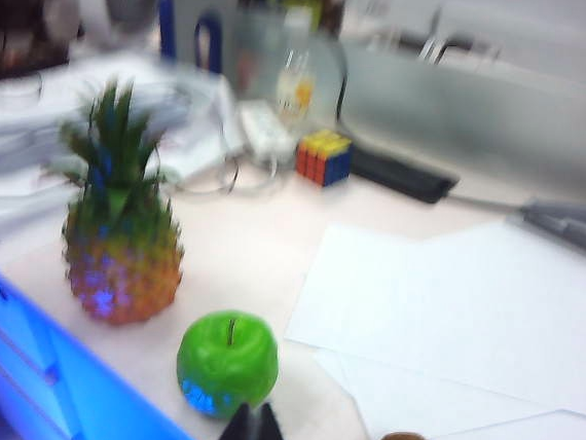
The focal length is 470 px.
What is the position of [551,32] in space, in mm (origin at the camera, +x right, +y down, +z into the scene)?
(401, -291, 728)

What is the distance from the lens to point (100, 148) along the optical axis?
0.37 m

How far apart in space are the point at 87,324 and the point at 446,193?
507mm

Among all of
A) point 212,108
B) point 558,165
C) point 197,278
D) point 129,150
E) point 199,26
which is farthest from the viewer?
point 199,26

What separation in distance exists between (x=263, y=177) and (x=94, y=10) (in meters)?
0.50

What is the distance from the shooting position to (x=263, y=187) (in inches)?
26.50

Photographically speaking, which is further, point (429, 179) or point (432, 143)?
point (432, 143)

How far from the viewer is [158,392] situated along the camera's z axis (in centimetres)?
38.7

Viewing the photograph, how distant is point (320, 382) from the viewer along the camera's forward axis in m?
0.40

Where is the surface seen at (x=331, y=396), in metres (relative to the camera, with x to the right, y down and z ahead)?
(0.032, 0.148, 0.392)

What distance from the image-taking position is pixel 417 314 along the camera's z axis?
18.85 inches

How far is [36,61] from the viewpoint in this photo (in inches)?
35.15

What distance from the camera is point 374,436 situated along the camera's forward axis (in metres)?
0.36

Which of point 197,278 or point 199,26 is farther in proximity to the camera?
point 199,26

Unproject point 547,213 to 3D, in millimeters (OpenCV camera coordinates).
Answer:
(333, -9, 613)

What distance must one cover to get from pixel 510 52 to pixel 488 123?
15.8cm

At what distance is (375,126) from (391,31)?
0.29 m

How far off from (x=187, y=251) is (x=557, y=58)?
0.64 metres

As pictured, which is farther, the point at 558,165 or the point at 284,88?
the point at 284,88

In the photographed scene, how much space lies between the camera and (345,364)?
0.42 meters

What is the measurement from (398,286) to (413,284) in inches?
0.75

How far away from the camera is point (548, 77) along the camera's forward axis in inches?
29.56

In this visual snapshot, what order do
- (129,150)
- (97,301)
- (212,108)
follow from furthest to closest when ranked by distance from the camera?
1. (212,108)
2. (97,301)
3. (129,150)
